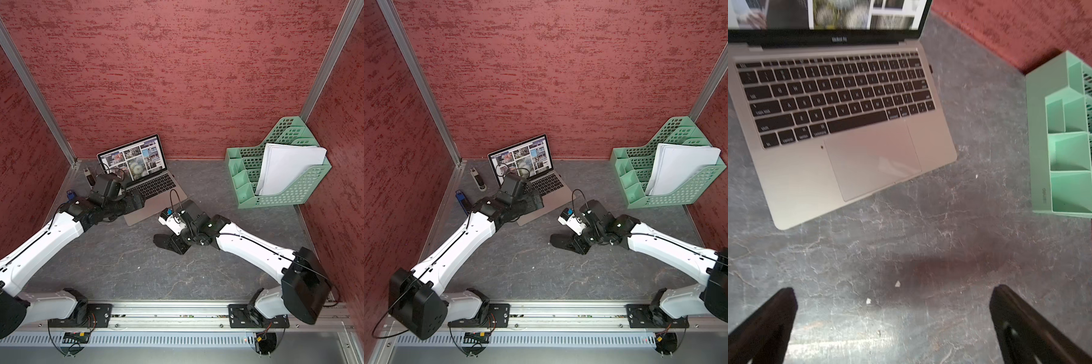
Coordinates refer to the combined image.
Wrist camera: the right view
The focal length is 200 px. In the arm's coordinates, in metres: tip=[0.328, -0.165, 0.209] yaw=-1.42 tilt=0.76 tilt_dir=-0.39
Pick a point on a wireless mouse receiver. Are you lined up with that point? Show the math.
Wireless mouse receiver: at (926, 71)
Where the gripper would land, going straight down: (827, 245)
Offset right in the picture ≈ 0.156 m
Offset up in the picture ≈ 0.278 m
Picture right, in the arm's axes = (cos(yaw), sin(yaw)) = (cos(-1.42), sin(-1.42)) = (0.150, -0.989)
Picture up, in the arm's axes = (-sin(yaw), cos(yaw)) = (0.989, 0.150)
Move = offset right × picture right + offset up × picture up = 0.156 × (0.150, -0.989) + 0.278 × (0.989, 0.150) = (0.298, -0.113) m
Target = tip + move = (0.328, -0.165) + (0.298, -0.113) = (0.626, -0.278) m
Distance to move = √(0.298² + (-0.113)²) = 0.319 m
Lined up (within 0.02 m)? 0.319 ≥ 0.02, so no
